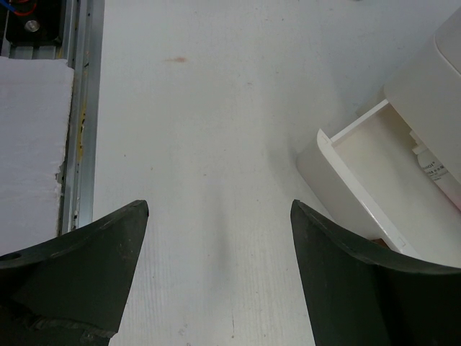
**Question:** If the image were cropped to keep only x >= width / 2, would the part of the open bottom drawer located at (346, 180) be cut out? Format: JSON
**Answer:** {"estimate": "no"}

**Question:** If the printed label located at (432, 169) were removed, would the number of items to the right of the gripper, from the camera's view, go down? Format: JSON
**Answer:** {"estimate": "yes"}

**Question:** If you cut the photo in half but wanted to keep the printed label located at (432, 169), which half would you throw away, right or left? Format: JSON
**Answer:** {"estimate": "left"}

